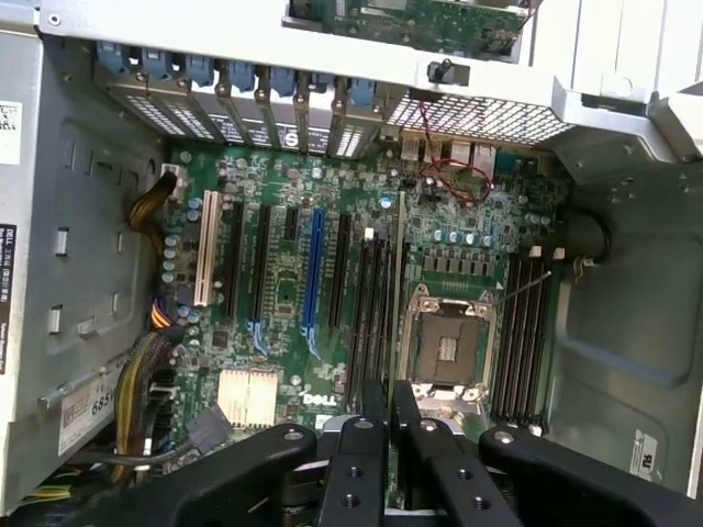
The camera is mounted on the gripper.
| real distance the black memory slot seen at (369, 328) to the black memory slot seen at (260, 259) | 4.0 in |
